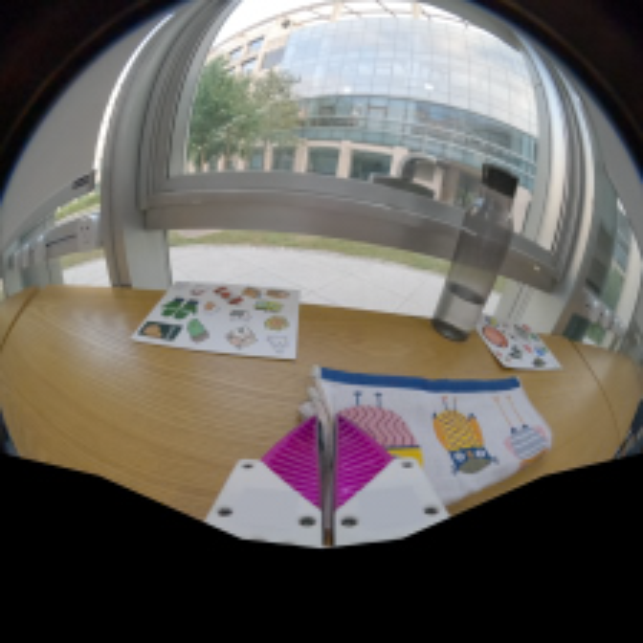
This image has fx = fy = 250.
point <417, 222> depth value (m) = 0.34
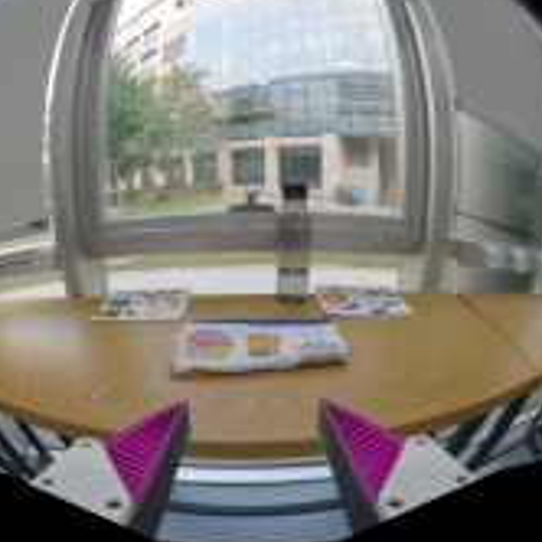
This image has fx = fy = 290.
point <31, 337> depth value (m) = 0.43
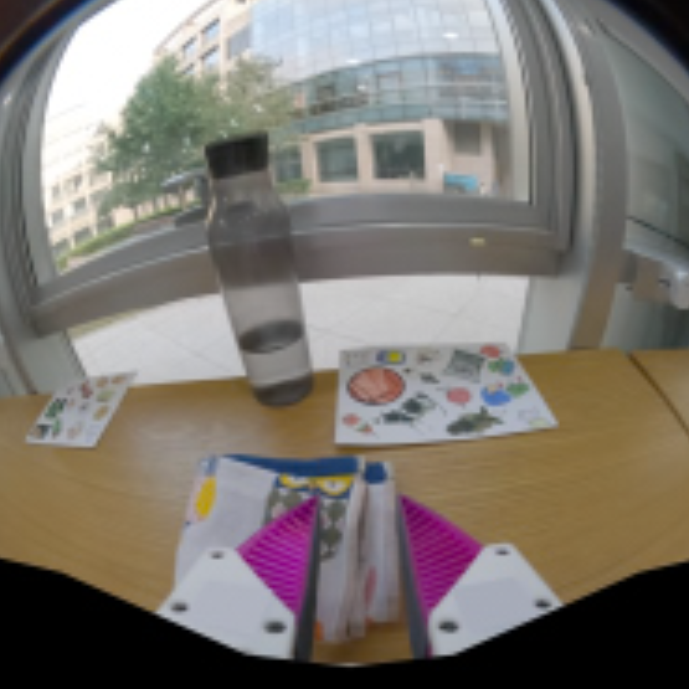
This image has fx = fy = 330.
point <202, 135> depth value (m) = 0.32
